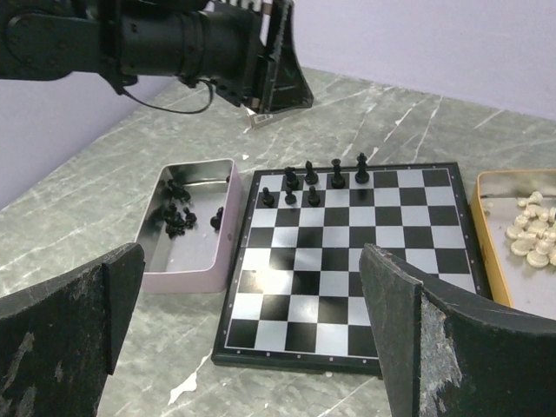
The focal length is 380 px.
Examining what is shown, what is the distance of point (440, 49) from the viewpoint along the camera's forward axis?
59.2 cm

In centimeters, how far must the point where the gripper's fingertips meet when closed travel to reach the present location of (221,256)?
31.1

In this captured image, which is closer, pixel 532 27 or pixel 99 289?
pixel 99 289

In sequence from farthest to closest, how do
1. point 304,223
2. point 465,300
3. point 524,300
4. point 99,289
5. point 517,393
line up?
point 304,223 → point 524,300 → point 99,289 → point 465,300 → point 517,393

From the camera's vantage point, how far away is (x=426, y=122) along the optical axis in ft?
1.961

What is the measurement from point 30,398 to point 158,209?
47.8 centimetres

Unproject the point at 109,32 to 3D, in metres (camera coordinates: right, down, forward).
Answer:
(-0.125, -0.130, 0.271)

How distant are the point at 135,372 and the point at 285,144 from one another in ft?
1.296

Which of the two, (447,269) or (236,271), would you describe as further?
(236,271)

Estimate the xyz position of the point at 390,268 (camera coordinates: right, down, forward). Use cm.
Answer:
(3.3, 1.8, 11.3)

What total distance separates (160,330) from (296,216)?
0.219 meters

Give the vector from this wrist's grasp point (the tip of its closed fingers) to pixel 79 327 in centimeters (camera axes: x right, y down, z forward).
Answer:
(-4.2, 1.4, -5.1)

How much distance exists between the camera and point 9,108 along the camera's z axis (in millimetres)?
622

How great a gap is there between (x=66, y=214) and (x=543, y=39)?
0.744m

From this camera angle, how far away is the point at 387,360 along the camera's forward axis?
0.117 m

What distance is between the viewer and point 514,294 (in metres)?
0.396

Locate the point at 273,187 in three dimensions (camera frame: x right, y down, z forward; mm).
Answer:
(-8, -30, 541)

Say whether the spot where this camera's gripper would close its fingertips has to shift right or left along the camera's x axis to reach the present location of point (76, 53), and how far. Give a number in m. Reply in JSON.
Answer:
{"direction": "left", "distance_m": 0.130}

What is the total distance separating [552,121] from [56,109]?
820 millimetres

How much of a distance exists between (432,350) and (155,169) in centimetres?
61.7

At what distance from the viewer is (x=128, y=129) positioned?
0.746m

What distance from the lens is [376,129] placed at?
0.609 m

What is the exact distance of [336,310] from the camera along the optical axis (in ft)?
1.321

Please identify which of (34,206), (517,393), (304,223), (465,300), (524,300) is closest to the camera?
(517,393)

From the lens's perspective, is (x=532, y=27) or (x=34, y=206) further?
(x=34, y=206)

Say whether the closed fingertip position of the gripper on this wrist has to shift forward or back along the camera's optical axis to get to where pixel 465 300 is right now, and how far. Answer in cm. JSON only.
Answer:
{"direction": "back", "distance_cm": 6.1}

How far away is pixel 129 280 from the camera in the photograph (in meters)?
0.134
